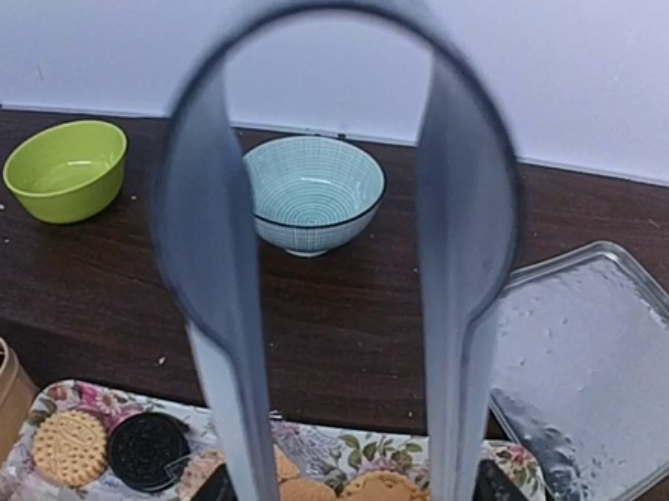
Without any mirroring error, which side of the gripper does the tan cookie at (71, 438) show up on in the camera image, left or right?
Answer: Left
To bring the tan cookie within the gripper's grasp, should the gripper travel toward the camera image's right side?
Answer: No
